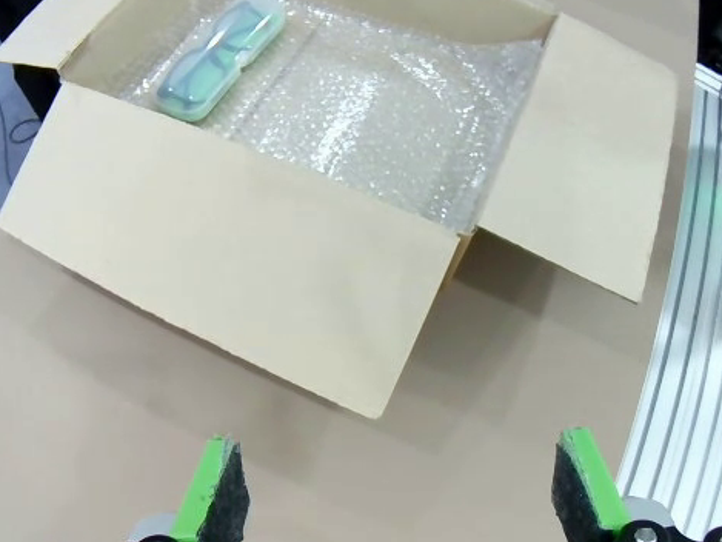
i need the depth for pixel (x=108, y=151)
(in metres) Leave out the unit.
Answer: 0.377
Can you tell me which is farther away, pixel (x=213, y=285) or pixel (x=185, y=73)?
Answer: pixel (x=185, y=73)
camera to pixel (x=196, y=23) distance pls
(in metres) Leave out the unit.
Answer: 0.527
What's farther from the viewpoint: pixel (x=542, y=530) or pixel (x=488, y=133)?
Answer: pixel (x=488, y=133)
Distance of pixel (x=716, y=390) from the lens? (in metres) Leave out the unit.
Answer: 0.564
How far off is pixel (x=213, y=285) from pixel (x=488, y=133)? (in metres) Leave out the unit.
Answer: 0.279
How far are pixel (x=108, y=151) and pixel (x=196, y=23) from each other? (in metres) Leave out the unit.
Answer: 0.226
